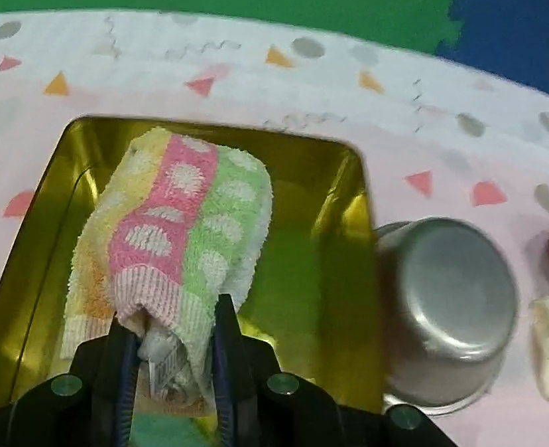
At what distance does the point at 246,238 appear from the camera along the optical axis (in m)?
0.130

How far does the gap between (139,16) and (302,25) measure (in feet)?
0.547

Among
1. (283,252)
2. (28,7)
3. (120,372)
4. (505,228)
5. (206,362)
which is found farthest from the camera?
(28,7)

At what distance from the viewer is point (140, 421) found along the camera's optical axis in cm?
15.8

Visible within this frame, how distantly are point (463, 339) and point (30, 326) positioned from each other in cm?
22.6

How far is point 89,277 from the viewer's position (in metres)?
0.117

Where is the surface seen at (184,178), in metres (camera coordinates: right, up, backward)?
(-0.031, 0.015, -0.138)

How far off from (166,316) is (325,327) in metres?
0.140

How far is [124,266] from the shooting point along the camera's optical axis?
0.107 metres

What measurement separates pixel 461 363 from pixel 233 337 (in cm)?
15.4

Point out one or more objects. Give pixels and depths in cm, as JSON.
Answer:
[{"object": "rolled yellow-pink-green dotted terry towel", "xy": [178, 230], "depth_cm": 12.0}, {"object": "gold metal tray", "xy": [20, 282], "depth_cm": 16.9}]

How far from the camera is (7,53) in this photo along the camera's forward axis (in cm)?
30.6

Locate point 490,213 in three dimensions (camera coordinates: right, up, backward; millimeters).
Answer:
(176, 6, -297)

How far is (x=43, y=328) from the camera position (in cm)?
18.8

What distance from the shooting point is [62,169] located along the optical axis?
205mm

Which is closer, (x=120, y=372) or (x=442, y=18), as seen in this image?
(x=120, y=372)

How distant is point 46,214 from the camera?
192 mm

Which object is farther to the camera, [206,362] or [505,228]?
[505,228]
